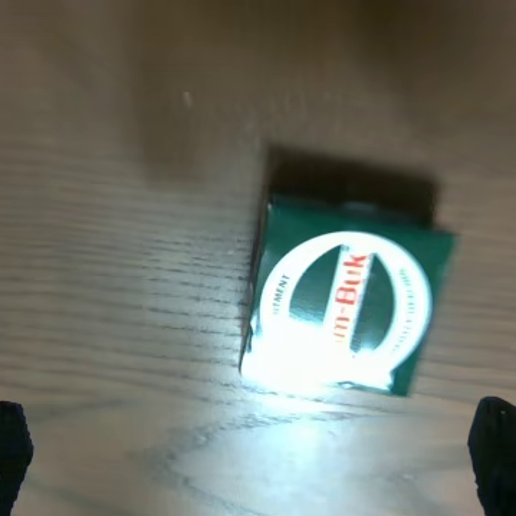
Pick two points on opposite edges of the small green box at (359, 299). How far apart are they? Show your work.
Actual size: about 5.9 cm
Edge pixels: (252, 286), (432, 309)
Size in pixels = sqrt((432 - 252)^2 + (309 - 286)^2) = 181 px
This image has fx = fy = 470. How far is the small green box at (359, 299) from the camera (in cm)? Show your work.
Distance = focal length * actual size / size in pixels = 470 * 5.9 / 181 = 15.3 cm
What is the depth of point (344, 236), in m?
0.14
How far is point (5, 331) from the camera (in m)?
0.19
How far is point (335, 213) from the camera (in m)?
0.14
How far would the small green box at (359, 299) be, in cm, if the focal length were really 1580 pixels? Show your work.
Distance = focal length * actual size / size in pixels = 1580 * 5.9 / 181 = 51.5 cm
